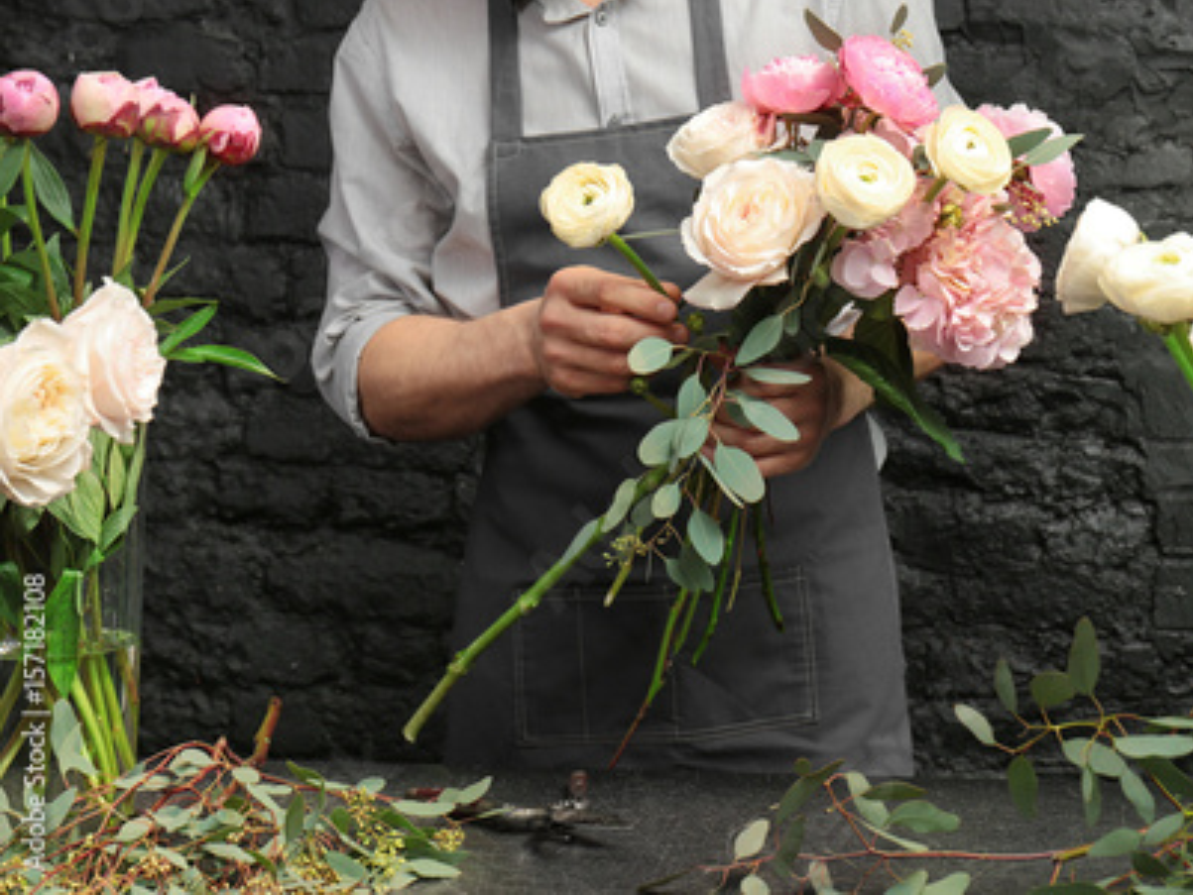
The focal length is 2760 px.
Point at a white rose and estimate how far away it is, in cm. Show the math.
Location: (117, 358)
Endpoints: (108, 280), (132, 441)
Span in the image = √((132 − 108)² + (441 − 280)²) = 163 px
Actual span ≈ 10.2 cm
Depth = focal length × actual span ÷ span in the image = 2760 × 10.2 ÷ 163 = 172.7 cm
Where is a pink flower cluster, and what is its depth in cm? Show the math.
Location: (950, 278)
Endpoints: (867, 233), (1030, 322)
Span in the image = √((1030 − 867)² + (322 − 233)²) = 186 px
Actual span ≈ 12.5 cm
Depth = focal length × actual span ÷ span in the image = 2760 × 12.5 ÷ 186 = 185.5 cm
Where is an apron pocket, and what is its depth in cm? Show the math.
Location: (623, 649)
Endpoints: (516, 676), (813, 658)
Span in the image = √((813 − 516)² + (676 − 658)²) = 298 px
Actual span ≈ 26.7 cm
Depth = focal length × actual span ÷ span in the image = 2760 × 26.7 ÷ 298 = 247.3 cm
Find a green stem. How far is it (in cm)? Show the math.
Location: (501, 628)
Endpoints: (403, 735), (599, 527)
Span in the image = √((599 − 403)² + (735 − 527)²) = 286 px
Actual span ≈ 19.8 cm
Depth = focal length × actual span ÷ span in the image = 2760 × 19.8 ÷ 286 = 191.1 cm
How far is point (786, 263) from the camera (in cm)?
186.7
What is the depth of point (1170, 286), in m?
1.602
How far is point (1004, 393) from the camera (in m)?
3.364
